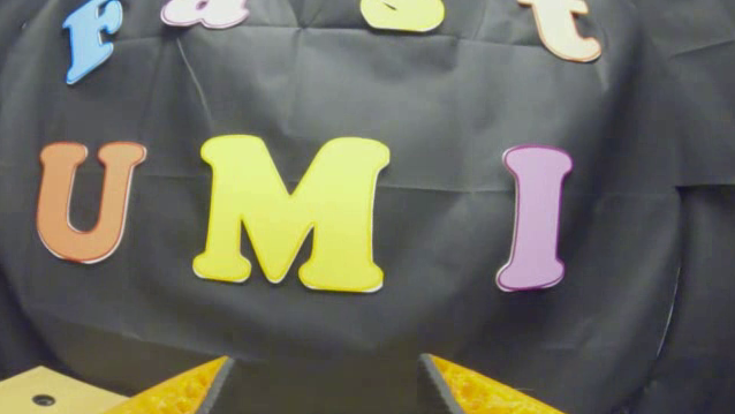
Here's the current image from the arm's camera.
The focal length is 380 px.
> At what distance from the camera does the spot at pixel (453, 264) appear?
66.3 cm
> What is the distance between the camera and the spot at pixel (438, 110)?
70.5 cm
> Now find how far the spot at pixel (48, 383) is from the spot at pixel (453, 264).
95.8 cm
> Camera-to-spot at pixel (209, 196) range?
64.5 cm
